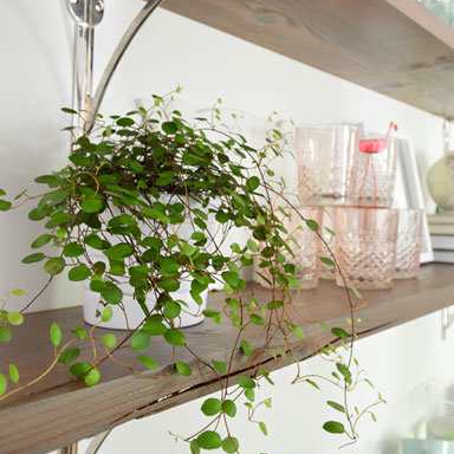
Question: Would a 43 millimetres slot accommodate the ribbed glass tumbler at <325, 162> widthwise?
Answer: no

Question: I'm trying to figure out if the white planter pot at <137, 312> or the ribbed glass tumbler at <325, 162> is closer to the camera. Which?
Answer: The nearer one is the white planter pot.

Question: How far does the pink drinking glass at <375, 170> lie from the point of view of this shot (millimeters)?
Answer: Around 1257 millimetres.

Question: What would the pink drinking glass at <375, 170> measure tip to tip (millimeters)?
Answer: My estimate is 119 millimetres.

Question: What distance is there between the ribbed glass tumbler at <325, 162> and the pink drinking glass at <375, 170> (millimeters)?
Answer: approx 135 millimetres

